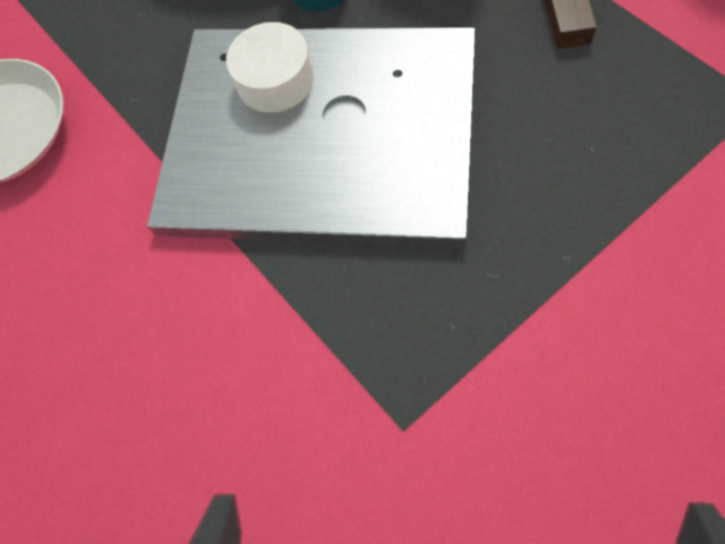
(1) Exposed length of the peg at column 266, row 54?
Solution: 0.7 inches
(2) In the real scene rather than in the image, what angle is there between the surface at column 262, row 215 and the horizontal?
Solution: 0 deg
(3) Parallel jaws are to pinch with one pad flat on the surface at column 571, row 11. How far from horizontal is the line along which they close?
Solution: 90 deg
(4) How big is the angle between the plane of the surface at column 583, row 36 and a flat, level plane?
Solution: 90 deg
